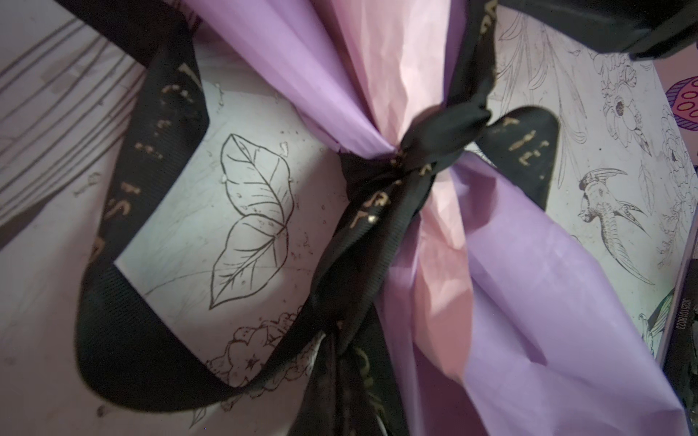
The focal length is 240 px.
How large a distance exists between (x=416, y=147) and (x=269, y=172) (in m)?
0.062

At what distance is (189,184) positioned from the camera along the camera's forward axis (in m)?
0.095

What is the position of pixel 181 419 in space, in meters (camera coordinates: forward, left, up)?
(0.087, 0.054, -0.068)

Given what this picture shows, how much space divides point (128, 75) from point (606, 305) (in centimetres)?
18.5

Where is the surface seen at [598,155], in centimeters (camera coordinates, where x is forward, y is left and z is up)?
(24.4, -26.2, 5.4)

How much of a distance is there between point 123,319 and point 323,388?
7.0 centimetres

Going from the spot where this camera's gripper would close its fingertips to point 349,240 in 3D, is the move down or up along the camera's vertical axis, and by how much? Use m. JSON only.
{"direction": "up", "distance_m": 0.042}

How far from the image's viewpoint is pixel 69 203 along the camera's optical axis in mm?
81

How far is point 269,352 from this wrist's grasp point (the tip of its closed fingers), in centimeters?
2.7

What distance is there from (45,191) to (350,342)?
0.111 metres

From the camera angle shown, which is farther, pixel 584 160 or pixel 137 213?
pixel 584 160

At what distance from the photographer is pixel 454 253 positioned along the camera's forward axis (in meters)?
0.081

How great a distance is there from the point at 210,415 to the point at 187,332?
0.030m

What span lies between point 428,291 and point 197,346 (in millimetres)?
85

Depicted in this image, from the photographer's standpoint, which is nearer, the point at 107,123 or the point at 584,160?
the point at 107,123

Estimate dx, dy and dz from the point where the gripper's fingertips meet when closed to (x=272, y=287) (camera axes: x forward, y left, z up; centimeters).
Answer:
(1.0, 2.6, 2.2)

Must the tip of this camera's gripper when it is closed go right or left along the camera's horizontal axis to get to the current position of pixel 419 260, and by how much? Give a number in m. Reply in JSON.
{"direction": "right", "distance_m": 0.028}

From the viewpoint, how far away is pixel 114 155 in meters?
0.087

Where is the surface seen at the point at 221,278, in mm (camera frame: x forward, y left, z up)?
(97, 45, -24)

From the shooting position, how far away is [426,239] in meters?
0.083

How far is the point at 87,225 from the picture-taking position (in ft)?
0.269

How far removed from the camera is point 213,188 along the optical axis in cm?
9.9

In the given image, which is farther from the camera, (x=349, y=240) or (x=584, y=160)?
(x=584, y=160)

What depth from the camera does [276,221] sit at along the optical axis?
0.353ft

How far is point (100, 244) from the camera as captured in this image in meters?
0.081
